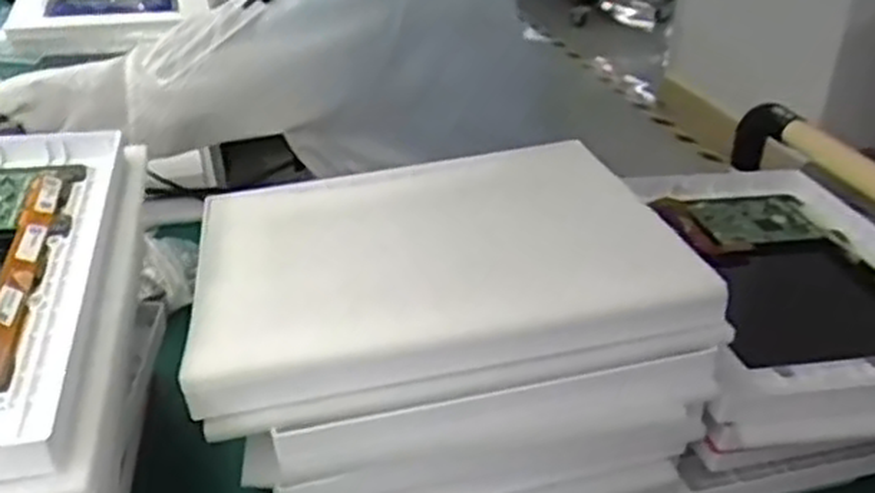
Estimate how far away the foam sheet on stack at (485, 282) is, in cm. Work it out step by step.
Edge pixels: (180, 377), (724, 282)
True size ≈ 36.5 cm
Apparent size = √((724 - 180)² + (377 - 282)²) = 552 px
Focal length ≈ 840 px
Depth = focal length × true size / apparent size = 840 × 36.5 / 552 = 55.5 cm
